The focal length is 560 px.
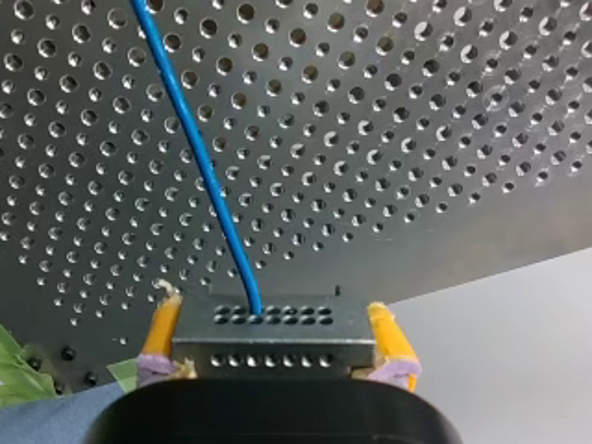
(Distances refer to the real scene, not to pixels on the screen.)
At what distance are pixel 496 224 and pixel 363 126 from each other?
0.114 meters

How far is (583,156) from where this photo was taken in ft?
1.116

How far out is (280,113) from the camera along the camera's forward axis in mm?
309

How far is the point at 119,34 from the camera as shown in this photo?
27.9cm

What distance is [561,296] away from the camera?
0.406 metres

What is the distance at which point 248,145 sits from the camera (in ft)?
1.045

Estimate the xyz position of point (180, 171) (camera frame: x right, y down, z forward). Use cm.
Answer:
(-6.8, -3.0, 32.6)

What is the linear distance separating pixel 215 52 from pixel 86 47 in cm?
6.5

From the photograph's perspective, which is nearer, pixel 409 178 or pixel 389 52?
pixel 389 52

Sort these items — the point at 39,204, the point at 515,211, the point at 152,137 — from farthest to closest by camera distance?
the point at 515,211, the point at 39,204, the point at 152,137

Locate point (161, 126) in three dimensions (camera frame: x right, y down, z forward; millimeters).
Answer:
(-75, -53, 308)

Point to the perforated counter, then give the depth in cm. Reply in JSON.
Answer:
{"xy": [444, 139], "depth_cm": 32.7}

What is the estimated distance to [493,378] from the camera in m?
0.454

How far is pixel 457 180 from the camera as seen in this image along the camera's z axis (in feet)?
1.125

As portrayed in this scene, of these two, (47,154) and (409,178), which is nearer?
(47,154)

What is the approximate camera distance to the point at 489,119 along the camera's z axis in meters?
0.321

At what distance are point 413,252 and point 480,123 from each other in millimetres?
94

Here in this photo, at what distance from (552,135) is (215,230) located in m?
0.206

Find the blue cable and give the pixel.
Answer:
(202, 158)
